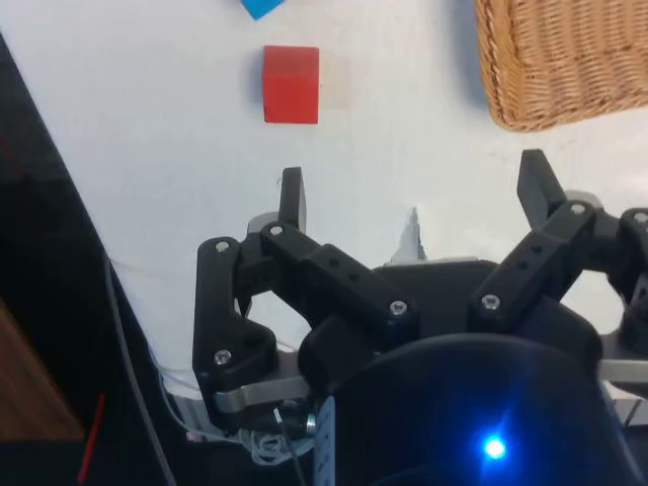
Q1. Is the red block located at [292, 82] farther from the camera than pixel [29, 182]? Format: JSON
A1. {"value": false}

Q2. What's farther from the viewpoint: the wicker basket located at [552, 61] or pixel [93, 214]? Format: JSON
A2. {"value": "pixel [93, 214]"}

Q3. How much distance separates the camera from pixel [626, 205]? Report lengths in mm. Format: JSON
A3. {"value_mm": 694}

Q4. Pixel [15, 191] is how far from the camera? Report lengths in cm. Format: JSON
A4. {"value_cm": 167.0}

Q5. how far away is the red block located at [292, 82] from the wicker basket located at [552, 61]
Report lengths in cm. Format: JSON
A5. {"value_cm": 23.4}

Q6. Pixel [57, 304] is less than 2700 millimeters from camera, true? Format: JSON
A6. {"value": true}

